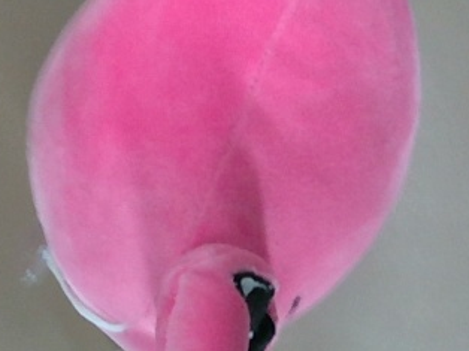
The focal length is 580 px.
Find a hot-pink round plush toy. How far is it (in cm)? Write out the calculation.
Pixel: (226, 100)
Edges: (35, 91), (348, 271)
Size in the image = √((348 - 35)² + (271 - 91)²) = 361 px
True size ≈ 11.6 cm
Distance = focal length · true size / size in the image = 580 · 11.6 / 361 = 18.6 cm
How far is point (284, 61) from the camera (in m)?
0.172
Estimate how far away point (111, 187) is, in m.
0.171
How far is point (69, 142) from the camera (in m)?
0.178
